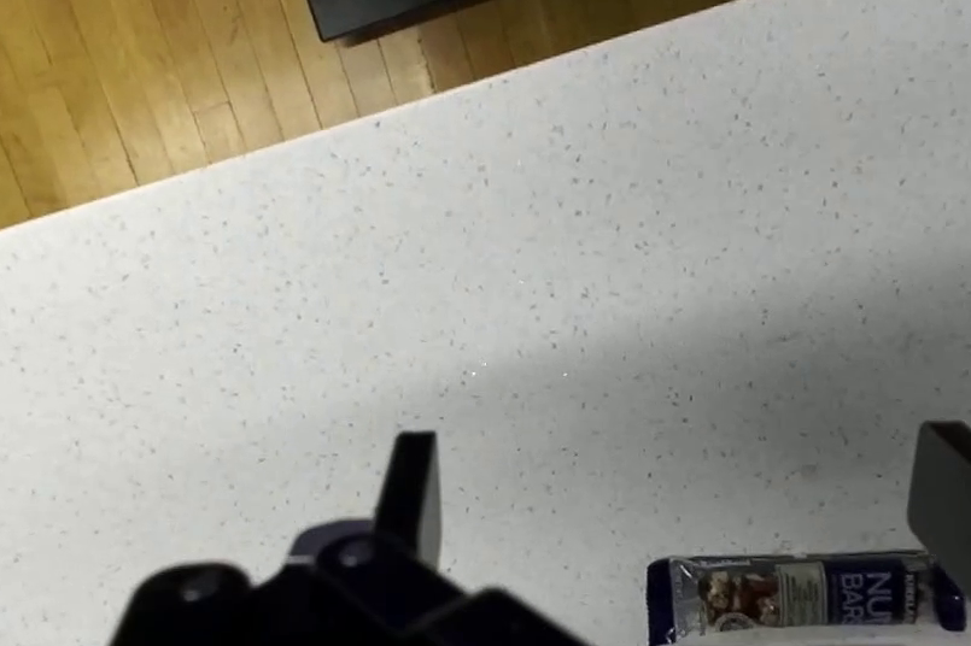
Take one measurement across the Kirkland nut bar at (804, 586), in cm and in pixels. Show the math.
Actual size ≈ 3.5 cm
Opposite edges: (803, 555), (807, 625)
Size in pixels = √((807 - 803)² + (625 - 555)²) = 70 px
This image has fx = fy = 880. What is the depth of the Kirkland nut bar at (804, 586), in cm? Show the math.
Distance from the camera = focal length × actual size / size in pixels = 880 × 3.5 / 70 = 44.0 cm
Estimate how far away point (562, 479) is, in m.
0.460
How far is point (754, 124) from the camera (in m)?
0.412
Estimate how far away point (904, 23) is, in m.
0.398
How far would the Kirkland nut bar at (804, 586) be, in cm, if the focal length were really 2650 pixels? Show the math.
Distance from the camera = focal length × actual size / size in pixels = 2650 × 3.5 / 70 = 132.5 cm
